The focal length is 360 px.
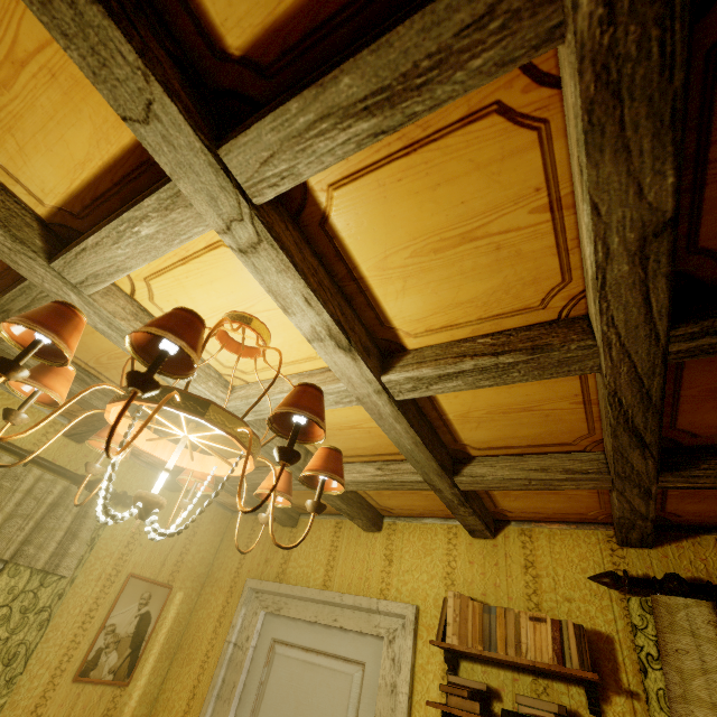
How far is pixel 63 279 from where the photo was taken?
1.25m

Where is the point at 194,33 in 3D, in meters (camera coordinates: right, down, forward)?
(-0.34, -0.68, 0.75)

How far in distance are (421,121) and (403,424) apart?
1078 mm

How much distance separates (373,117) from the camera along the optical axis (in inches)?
27.5

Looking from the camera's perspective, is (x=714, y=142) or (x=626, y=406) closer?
(x=714, y=142)

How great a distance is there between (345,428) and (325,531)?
1.58 metres

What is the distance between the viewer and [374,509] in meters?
2.76

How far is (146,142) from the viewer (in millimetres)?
816

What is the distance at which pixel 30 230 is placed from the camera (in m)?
1.19

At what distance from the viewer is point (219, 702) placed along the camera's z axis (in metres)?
2.54

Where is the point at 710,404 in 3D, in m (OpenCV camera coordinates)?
(1.23, 0.16, 1.25)

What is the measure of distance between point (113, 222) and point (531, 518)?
2633 millimetres

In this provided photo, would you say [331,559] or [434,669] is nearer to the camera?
[434,669]

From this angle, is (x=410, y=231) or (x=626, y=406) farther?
(x=626, y=406)

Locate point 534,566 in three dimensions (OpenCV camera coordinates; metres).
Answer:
(1.07, 1.26, 2.18)

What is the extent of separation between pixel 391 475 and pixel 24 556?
90.0 inches

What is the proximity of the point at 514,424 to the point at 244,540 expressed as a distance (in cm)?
289

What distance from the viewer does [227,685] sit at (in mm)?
2592

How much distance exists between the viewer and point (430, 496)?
2.37 m

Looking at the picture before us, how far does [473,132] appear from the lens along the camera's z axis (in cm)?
78

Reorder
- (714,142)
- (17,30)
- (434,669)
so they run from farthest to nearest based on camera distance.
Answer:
(434,669)
(17,30)
(714,142)

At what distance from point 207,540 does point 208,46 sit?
371cm

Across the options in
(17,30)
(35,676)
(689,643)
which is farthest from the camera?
(35,676)
